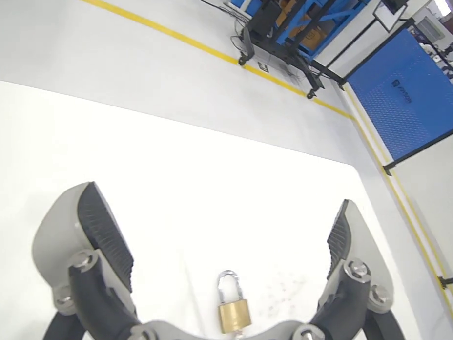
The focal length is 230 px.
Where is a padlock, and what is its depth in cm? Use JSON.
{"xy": [235, 318], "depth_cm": 29.7}
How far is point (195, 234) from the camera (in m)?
0.337
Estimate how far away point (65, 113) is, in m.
0.302
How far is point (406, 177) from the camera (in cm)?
273.9
